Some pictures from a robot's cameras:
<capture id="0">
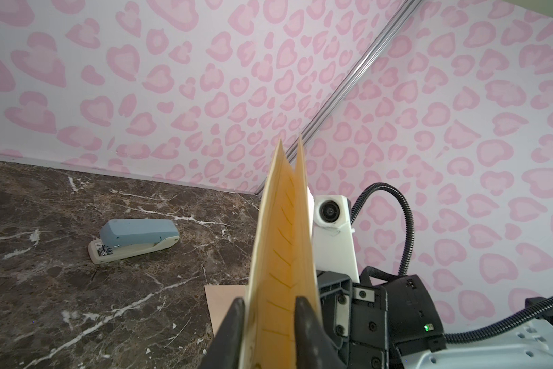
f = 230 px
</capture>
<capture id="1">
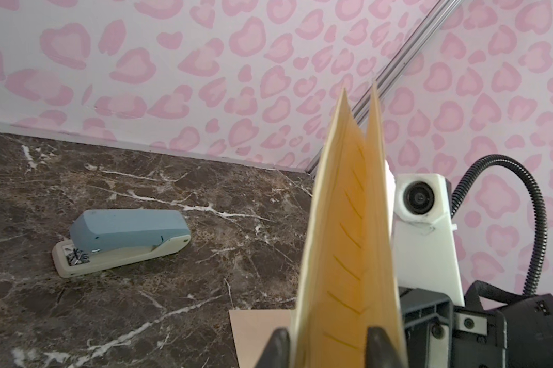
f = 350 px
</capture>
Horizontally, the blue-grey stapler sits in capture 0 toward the left.
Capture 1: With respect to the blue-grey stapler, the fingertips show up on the right side of the frame.
